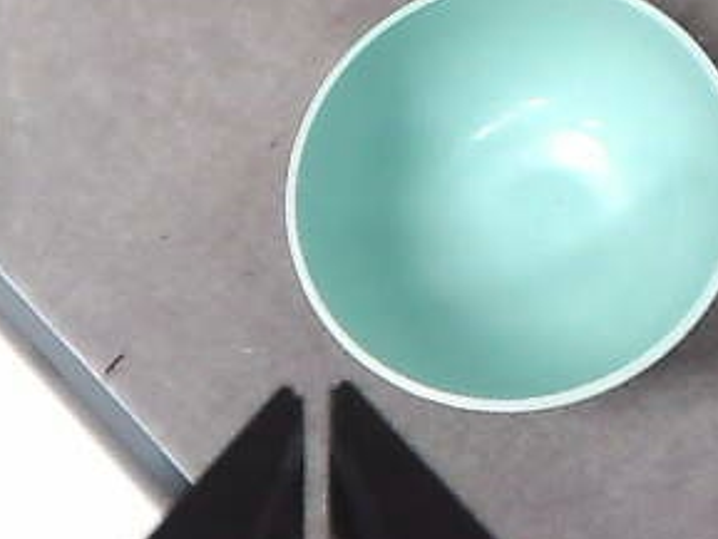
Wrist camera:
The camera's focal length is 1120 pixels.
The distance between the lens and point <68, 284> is 39 centimeters.
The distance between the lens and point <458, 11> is 31 centimeters.
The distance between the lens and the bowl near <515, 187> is 34 centimeters.
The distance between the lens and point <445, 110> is 34 centimeters.
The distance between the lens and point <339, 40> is 38 centimeters.
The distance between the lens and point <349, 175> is 33 centimeters.
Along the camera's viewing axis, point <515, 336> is 32 centimeters out.
